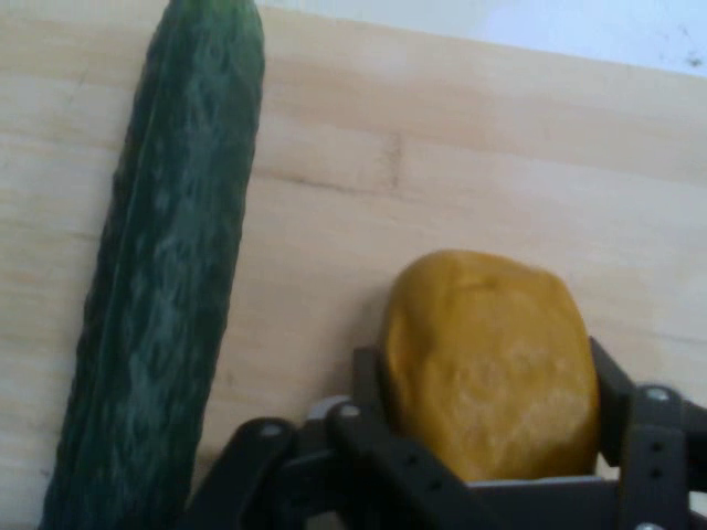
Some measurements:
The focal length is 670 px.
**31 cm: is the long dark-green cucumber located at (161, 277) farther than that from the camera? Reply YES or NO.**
NO

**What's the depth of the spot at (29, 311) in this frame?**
about 20.8 cm

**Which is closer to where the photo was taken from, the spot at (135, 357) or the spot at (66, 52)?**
the spot at (135, 357)

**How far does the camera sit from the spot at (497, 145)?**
about 23.8 cm

